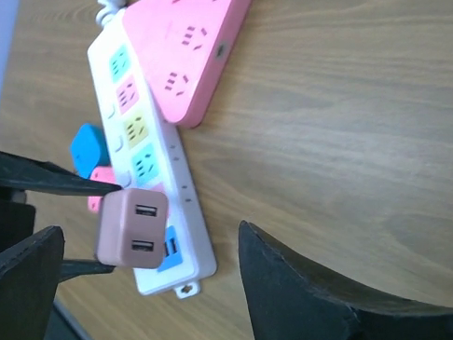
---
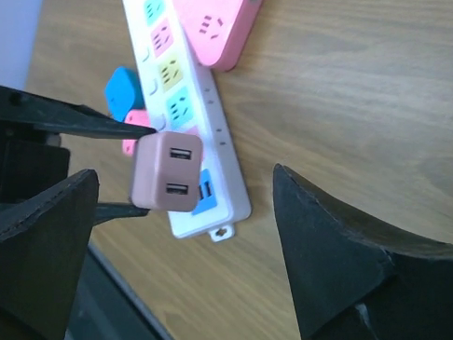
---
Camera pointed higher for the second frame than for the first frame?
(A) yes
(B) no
(B) no
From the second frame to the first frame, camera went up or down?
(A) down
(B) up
(B) up
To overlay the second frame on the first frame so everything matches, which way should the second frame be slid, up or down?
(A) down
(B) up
(A) down
